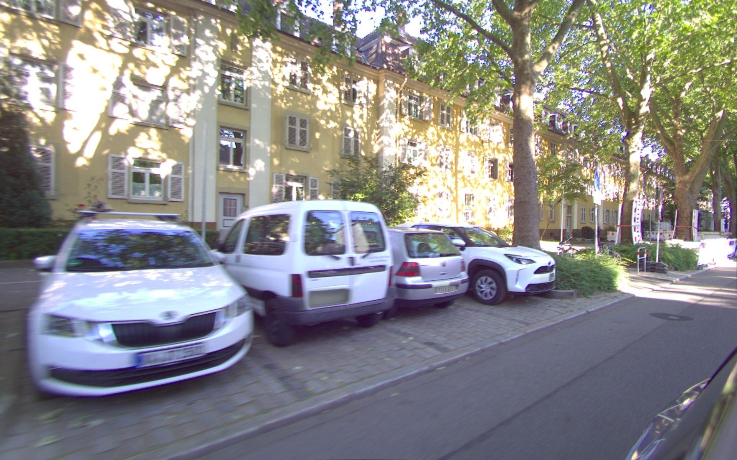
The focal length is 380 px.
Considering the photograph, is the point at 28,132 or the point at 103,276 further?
the point at 28,132

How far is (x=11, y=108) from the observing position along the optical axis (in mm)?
10459

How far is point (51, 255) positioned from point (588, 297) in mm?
9091

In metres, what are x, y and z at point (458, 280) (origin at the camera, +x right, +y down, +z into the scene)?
(1.54, 0.85, 6.19)

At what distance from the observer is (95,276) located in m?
3.50

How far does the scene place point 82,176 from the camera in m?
13.7

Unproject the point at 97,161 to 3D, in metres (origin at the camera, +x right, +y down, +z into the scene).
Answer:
(-9.76, -2.28, 13.96)

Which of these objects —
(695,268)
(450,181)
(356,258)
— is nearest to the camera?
(356,258)

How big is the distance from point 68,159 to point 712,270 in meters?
23.7

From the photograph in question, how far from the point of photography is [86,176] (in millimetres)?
13761

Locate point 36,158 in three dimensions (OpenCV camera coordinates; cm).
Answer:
(-1101, -219, 1283)

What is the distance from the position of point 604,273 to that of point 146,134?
52.7 ft

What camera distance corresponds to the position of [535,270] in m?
7.09

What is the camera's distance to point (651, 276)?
11.9 metres

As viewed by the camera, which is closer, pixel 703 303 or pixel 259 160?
pixel 703 303

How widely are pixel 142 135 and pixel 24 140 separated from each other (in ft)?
11.6

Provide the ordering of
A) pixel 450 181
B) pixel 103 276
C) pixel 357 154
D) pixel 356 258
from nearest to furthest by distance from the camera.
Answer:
pixel 103 276
pixel 356 258
pixel 357 154
pixel 450 181

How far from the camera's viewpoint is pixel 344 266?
15.7 ft

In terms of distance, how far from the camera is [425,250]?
242 inches

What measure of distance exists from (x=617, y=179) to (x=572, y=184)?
23318mm

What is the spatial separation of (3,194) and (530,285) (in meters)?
13.0

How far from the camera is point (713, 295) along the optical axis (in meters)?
8.71

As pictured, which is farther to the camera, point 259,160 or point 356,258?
point 259,160
